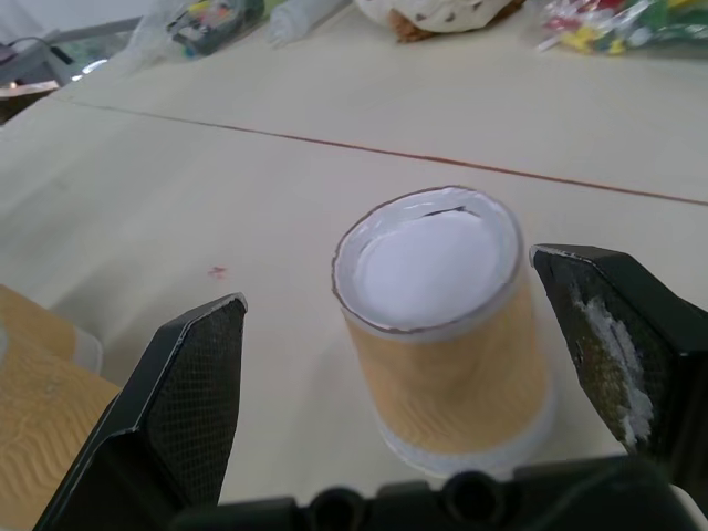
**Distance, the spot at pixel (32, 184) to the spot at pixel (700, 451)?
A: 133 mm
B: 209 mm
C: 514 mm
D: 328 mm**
C: 514 mm

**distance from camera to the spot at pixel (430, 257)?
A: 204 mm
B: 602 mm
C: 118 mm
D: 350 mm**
C: 118 mm

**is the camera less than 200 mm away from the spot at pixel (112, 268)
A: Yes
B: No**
B: No

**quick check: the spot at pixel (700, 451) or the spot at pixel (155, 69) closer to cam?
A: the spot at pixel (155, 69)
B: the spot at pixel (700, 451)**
B: the spot at pixel (700, 451)

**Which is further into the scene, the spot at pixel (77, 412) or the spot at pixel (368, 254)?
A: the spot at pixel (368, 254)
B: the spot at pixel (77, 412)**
B: the spot at pixel (77, 412)

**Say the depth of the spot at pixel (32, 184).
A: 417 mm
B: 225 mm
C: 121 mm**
A: 417 mm

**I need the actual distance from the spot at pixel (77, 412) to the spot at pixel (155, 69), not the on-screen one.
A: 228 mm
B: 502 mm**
B: 502 mm

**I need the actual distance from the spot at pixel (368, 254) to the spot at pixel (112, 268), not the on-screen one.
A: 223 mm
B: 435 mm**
A: 223 mm

